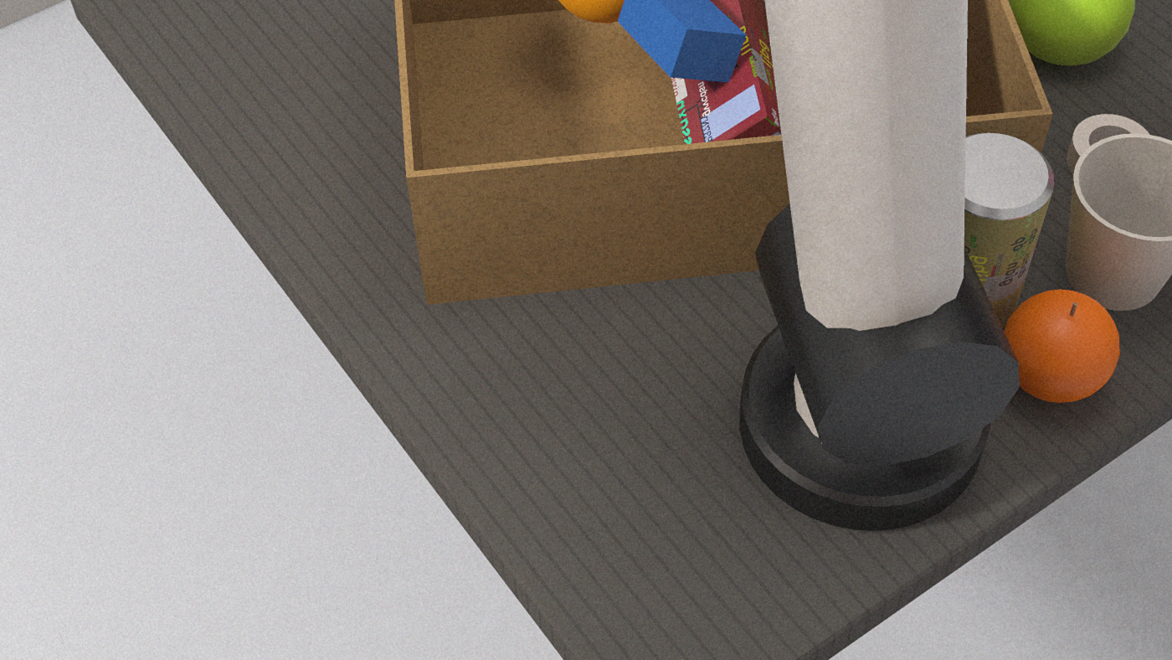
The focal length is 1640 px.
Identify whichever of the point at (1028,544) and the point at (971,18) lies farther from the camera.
point at (1028,544)
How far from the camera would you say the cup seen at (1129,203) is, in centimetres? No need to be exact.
103
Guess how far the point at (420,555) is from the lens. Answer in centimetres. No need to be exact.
179
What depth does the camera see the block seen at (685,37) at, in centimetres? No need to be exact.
98
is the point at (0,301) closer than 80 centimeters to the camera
no
